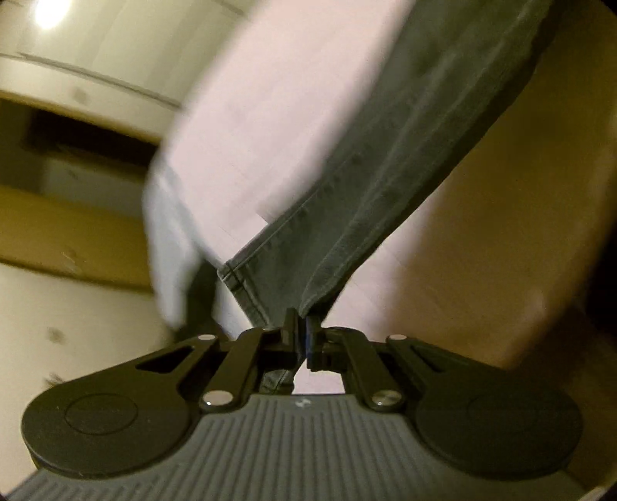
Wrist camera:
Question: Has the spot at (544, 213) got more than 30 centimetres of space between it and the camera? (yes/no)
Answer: no

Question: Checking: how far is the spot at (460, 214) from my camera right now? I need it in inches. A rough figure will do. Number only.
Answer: 10

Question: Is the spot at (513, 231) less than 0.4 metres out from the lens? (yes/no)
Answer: yes

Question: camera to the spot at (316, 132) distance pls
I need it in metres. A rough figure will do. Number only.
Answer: 0.44

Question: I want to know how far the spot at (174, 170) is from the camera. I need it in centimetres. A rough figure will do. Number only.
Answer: 100

